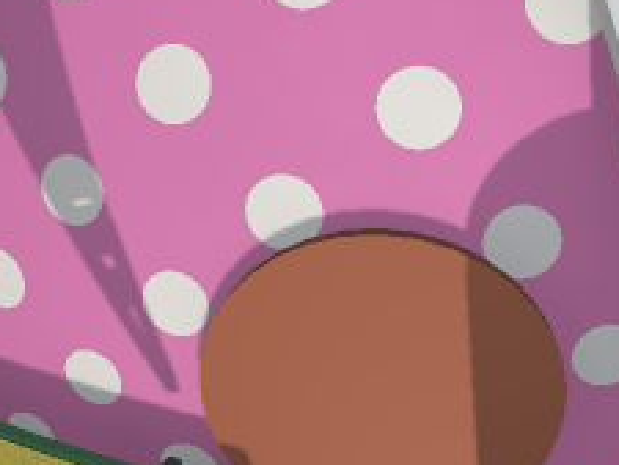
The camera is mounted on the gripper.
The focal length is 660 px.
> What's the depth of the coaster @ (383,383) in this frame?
The coaster @ (383,383) sits 15.8 cm from the camera.
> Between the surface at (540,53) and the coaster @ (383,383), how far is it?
The coaster @ (383,383) and the surface at (540,53) are 8.5 cm apart.
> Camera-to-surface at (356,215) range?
Looking through the camera, the surface at (356,215) is about 14.8 cm away.
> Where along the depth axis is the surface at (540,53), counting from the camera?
As far as I can tell, the surface at (540,53) is 12.7 cm from the camera.
